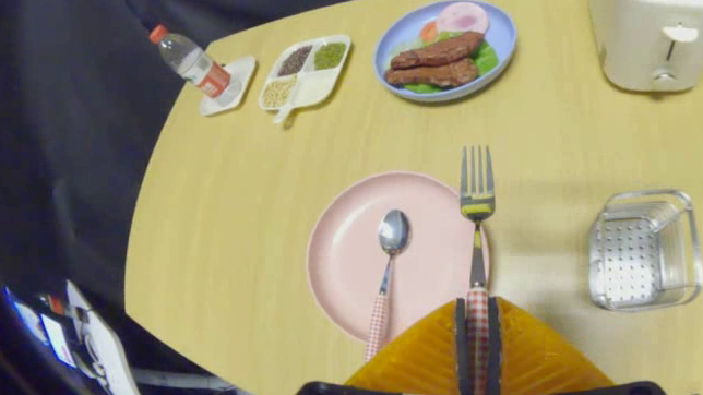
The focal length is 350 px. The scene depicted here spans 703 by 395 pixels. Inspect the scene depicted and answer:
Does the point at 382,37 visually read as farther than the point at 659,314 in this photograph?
Yes

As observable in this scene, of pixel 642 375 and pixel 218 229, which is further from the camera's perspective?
pixel 218 229

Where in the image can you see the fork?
(477, 207)

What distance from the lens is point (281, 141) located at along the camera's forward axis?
53.0cm

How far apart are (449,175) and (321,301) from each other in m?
0.219

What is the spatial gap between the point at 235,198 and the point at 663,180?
0.577m

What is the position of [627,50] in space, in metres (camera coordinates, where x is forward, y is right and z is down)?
(0.244, 0.269, -0.171)

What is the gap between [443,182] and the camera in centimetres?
38.7

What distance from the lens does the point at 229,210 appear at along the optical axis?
1.761ft

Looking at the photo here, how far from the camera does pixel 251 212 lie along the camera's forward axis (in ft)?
1.679

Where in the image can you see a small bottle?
(188, 60)

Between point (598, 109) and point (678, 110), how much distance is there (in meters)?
0.107

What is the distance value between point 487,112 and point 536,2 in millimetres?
254

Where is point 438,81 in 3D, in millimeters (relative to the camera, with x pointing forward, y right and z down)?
(398, 101, -162)

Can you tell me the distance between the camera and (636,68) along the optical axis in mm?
255

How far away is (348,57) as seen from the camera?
0.537m

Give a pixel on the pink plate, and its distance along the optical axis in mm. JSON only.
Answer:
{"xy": [344, 262], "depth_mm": 401}

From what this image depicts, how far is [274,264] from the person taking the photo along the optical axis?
0.461 m

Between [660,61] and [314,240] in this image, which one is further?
[314,240]

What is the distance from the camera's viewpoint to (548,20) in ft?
1.274
